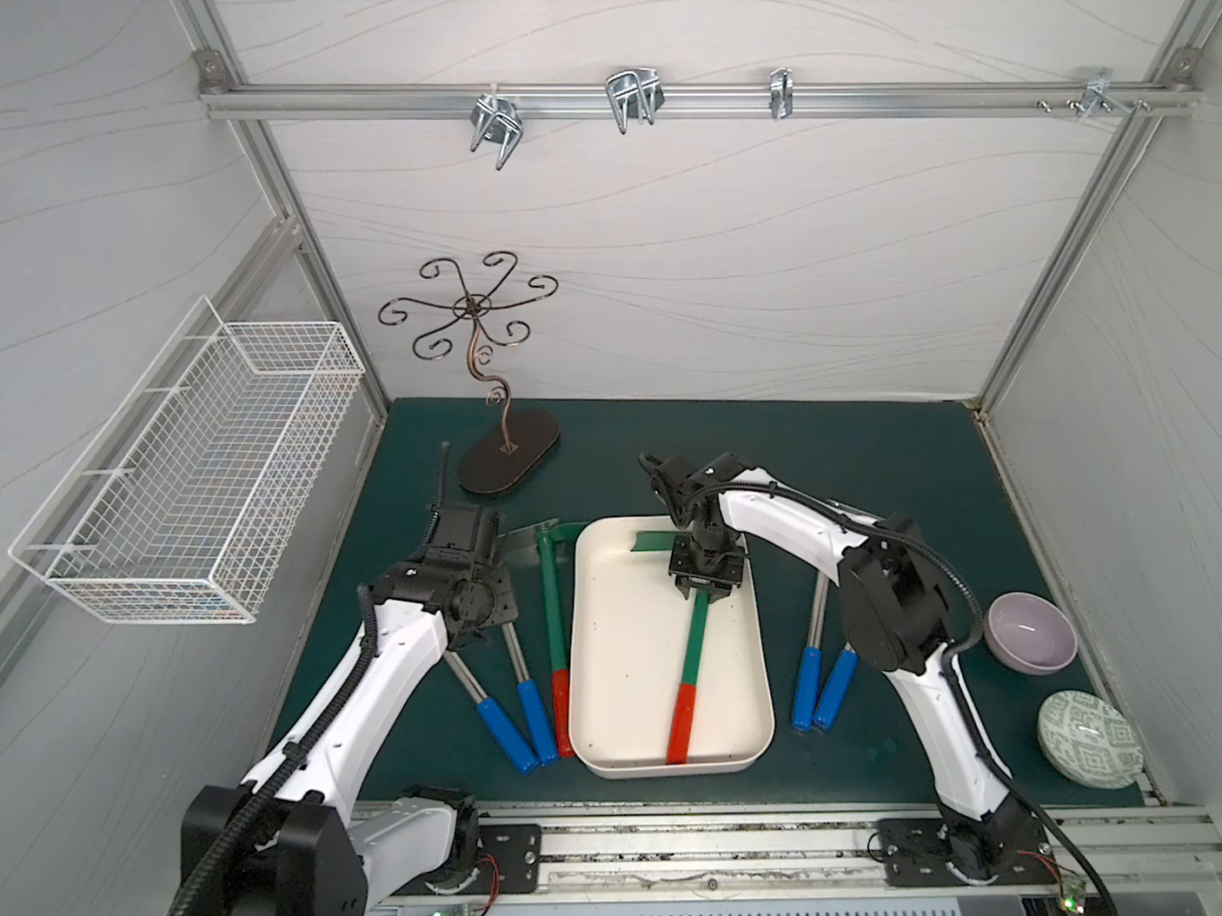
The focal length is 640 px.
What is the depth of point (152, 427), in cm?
66.6
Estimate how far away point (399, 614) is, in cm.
54.6
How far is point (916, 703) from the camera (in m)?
0.622
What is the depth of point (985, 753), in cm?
63.4
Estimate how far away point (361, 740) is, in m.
0.457
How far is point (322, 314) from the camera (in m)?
1.063
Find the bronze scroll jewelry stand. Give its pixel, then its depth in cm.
(501, 454), 114.1 cm
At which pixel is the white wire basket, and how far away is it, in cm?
(187, 503), 69.9 cm
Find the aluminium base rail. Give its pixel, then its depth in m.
(601, 852), 0.764 m
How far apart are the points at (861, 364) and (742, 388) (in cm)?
23.0
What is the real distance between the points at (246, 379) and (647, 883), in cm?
79.3
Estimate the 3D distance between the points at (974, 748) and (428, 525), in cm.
59.8
